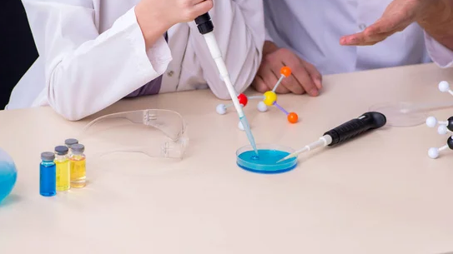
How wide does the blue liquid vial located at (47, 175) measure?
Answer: 0.02 metres.
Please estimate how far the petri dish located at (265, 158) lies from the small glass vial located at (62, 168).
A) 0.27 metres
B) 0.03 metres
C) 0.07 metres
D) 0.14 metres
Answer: A
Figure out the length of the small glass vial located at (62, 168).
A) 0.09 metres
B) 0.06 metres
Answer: B
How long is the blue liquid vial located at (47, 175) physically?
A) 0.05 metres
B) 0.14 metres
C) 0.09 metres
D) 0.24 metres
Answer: A
